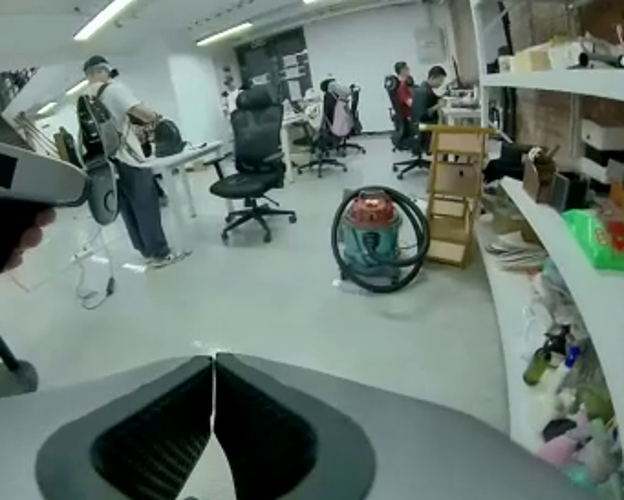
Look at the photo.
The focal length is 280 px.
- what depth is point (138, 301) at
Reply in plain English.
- The z-distance from the camera to point (138, 301) is 153cm.
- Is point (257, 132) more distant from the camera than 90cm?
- Yes
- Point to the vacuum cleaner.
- (374, 233)
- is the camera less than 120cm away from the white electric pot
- I can't find the white electric pot in this picture.
